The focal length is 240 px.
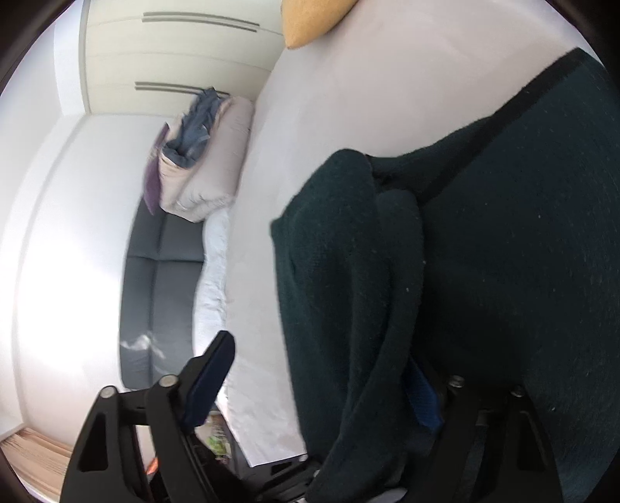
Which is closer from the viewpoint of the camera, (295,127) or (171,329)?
(295,127)

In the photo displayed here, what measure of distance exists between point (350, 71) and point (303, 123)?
150mm

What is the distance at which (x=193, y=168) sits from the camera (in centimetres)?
90.9

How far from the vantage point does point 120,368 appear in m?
1.02

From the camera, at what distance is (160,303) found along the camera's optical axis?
1.24 m

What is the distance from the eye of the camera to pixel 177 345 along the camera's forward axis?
1198 mm

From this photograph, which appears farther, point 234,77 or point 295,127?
point 234,77

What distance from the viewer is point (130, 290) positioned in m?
1.18

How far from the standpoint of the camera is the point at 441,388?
0.216 ft

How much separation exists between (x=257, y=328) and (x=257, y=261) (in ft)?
0.50

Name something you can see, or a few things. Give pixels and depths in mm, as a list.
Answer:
- garment (503, 271): 83 mm

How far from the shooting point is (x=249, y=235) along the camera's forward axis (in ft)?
2.11

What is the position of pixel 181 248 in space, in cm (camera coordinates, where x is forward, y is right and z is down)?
(136.6, -84.2, -10.7)

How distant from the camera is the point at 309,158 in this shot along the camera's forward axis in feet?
1.11

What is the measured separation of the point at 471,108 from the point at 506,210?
87 millimetres

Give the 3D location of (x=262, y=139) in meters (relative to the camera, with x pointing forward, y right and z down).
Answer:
(0.680, -0.159, -0.405)

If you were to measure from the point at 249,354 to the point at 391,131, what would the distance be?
542mm

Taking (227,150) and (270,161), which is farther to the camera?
(227,150)
